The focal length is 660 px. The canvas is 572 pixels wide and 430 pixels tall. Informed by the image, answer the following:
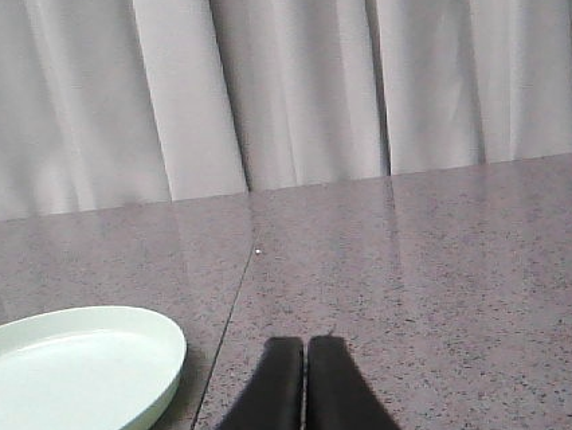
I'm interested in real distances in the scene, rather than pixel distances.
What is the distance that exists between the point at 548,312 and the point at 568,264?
0.259ft

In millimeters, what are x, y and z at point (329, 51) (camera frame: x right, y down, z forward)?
(49, -186, 755)

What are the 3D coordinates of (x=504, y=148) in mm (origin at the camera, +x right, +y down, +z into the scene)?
(257, -79, 779)

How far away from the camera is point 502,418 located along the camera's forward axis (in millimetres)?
323

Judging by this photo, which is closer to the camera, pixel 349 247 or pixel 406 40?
pixel 349 247

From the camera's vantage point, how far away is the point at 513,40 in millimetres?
727

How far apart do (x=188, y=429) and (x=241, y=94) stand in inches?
19.40

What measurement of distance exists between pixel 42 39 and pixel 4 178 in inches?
6.75

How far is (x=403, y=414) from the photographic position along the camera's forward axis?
338 millimetres

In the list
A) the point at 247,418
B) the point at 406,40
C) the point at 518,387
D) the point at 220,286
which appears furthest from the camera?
the point at 406,40

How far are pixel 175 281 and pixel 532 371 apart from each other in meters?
0.301

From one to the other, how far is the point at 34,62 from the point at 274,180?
309 mm

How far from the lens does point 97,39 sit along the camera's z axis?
0.758 m

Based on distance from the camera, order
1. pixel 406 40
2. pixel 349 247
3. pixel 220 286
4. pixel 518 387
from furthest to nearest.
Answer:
pixel 406 40 → pixel 349 247 → pixel 220 286 → pixel 518 387

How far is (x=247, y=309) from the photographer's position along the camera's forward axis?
0.482 meters

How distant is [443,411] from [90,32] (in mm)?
597

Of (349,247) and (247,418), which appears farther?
(349,247)

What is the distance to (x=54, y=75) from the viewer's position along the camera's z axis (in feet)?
2.577

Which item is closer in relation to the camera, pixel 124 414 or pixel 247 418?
pixel 247 418

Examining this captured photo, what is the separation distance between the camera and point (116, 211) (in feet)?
2.577

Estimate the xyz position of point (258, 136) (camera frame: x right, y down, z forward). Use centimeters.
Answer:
(-3.3, -9.4, 79.0)

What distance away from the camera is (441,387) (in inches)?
13.97

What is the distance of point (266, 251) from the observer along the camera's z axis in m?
0.591
